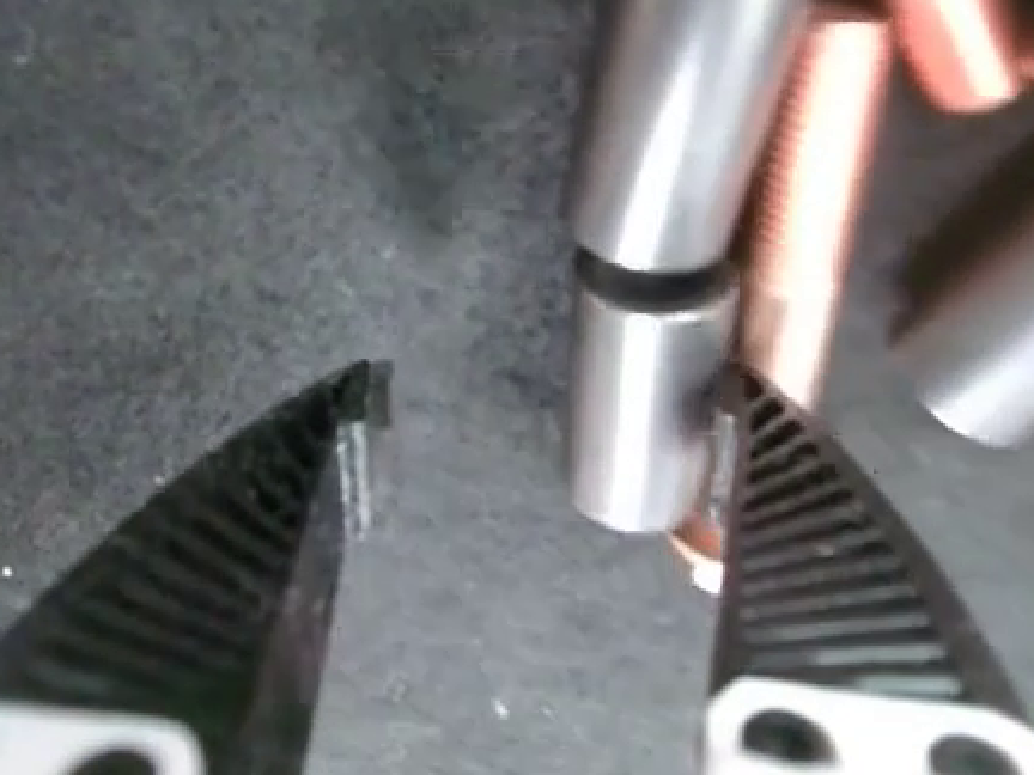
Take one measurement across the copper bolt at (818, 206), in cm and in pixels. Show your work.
True size ≈ 1.1 cm
Edge pixels: (757, 192), (857, 215)
Apparent size = √((857 - 757)² + (215 - 192)²) = 103 px
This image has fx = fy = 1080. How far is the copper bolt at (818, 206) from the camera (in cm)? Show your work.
Distance from the camera = focal length · true size / apparent size = 1080 · 1.1 / 103 = 11.5 cm
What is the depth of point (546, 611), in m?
0.175
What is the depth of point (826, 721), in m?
0.079
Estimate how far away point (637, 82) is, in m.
0.108
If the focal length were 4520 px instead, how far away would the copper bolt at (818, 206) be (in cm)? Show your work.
Distance from the camera = focal length · true size / apparent size = 4520 · 1.1 / 103 = 48.3 cm
